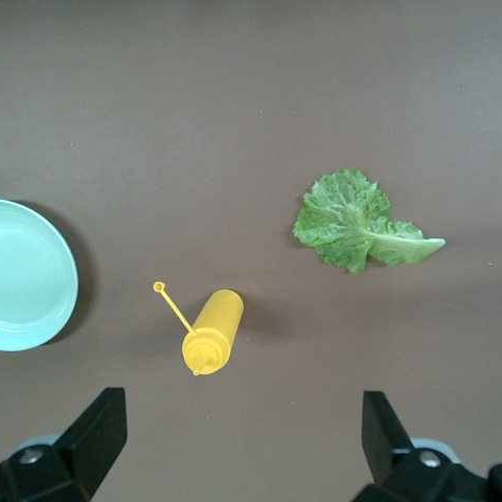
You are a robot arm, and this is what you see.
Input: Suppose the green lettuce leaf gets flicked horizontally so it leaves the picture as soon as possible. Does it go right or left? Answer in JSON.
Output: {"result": "right"}
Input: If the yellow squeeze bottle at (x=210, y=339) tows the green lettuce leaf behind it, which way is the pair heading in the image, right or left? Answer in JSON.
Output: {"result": "left"}
